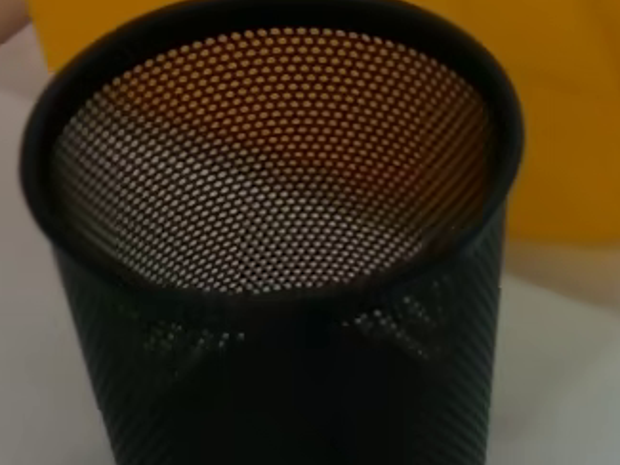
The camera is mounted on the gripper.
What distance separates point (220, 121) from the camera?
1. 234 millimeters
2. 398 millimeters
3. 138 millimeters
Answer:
1. 234 millimeters
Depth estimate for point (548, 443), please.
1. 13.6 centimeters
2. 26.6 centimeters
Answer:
2. 26.6 centimeters
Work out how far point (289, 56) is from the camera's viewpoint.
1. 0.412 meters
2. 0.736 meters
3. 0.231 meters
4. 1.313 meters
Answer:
3. 0.231 meters
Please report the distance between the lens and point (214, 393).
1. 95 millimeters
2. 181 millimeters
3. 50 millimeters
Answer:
2. 181 millimeters
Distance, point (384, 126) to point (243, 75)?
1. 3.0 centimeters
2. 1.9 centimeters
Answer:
1. 3.0 centimeters
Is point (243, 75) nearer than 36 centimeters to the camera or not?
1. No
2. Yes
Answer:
2. Yes
